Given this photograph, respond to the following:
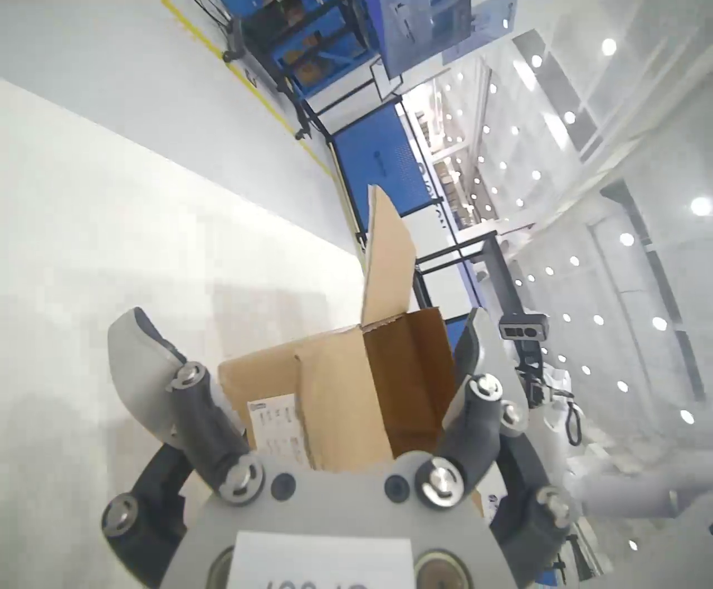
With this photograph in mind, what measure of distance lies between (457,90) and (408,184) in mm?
3538

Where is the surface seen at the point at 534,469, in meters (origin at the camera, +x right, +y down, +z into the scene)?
(0.055, 0.048, 0.072)

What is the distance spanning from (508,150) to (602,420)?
574.2cm

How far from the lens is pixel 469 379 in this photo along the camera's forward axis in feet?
0.285

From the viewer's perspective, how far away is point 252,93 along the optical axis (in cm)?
208.4

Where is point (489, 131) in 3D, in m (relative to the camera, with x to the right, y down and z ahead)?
(3.303, -3.711, 5.695)

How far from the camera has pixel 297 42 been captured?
2419 mm

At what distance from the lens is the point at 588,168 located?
422.2cm

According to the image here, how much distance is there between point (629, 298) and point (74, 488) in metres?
6.933

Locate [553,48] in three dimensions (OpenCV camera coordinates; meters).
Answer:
(3.452, -4.056, 3.855)

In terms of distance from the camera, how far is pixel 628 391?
13.966ft

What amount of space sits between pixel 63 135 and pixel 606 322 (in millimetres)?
6829

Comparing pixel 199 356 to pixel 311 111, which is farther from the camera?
pixel 311 111

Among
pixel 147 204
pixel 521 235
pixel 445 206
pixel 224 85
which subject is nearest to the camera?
pixel 147 204

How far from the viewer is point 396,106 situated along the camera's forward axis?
3.464m

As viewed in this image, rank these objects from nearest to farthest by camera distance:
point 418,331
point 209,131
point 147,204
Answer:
point 147,204 → point 418,331 → point 209,131

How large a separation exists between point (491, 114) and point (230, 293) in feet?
23.909

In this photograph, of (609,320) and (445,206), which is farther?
(609,320)

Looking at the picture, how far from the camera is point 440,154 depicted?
5623mm

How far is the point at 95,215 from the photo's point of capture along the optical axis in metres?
0.202

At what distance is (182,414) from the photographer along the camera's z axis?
0.229 feet

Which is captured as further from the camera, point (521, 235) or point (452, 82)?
point (521, 235)

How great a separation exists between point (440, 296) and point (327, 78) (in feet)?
9.049
